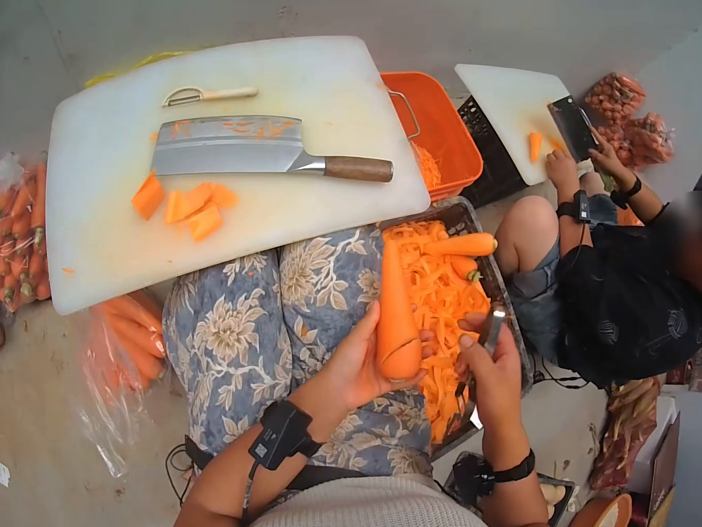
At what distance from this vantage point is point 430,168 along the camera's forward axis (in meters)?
0.770

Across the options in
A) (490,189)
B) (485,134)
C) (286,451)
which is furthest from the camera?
(490,189)

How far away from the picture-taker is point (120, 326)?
540 mm

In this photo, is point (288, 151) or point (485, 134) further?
point (485, 134)

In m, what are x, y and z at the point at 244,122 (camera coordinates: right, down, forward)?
(-0.144, -0.193, 0.390)

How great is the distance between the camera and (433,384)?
21.86 inches

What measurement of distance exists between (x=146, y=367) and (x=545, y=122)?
44.85 inches

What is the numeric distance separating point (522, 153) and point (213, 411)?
789 mm

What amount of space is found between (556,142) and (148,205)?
2.987ft

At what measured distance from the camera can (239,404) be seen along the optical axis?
34.1 cm

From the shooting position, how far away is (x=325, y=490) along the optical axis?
0.278 metres

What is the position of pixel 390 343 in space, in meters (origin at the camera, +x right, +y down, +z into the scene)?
(0.044, 0.089, 0.349)

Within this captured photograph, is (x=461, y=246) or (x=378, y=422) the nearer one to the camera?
(x=378, y=422)

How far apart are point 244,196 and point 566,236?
0.609 metres

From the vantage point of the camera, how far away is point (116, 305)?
1.844 feet

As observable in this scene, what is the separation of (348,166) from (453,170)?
0.438 meters

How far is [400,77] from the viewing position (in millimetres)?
671

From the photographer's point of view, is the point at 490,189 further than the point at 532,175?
Yes

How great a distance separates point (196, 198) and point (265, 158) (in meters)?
0.099

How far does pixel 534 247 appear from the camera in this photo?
0.604 metres

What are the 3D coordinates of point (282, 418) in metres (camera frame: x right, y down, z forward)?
(-0.065, 0.143, 0.270)

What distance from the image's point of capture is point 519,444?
270 mm

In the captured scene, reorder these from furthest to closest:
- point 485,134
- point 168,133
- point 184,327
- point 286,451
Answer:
point 485,134 > point 184,327 > point 168,133 > point 286,451
